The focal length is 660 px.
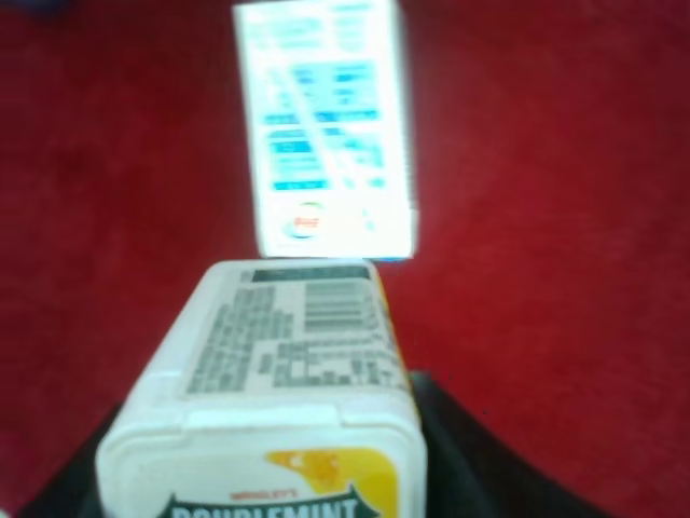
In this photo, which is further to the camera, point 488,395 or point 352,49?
point 488,395

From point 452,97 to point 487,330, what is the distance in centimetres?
10.8

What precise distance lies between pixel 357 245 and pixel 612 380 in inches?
5.17

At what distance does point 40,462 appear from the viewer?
36.5 centimetres

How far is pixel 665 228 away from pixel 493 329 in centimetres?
8.6

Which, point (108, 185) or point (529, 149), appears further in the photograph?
point (108, 185)

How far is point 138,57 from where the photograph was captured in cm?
32.2

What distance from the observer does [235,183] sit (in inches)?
12.74

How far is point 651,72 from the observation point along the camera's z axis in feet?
0.931

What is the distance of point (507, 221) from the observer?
0.302m

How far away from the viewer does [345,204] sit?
28.1 cm

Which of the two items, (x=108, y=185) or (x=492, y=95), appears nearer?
(x=492, y=95)

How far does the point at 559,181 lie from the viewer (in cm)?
29.6

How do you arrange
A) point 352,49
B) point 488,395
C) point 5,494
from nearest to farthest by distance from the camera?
1. point 352,49
2. point 488,395
3. point 5,494

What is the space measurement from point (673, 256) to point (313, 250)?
0.513 feet

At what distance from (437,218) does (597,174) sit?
0.237 feet

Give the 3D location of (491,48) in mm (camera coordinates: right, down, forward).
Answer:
(62, -100, 295)

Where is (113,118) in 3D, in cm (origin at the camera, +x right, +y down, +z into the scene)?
(-11.8, -7.6, 33.0)

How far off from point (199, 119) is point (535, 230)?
16.8 centimetres

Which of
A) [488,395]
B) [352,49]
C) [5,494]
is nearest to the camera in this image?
[352,49]

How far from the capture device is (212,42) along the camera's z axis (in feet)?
1.030

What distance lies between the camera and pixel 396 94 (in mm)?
270

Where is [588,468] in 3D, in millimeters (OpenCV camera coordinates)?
(109, 90, 306)
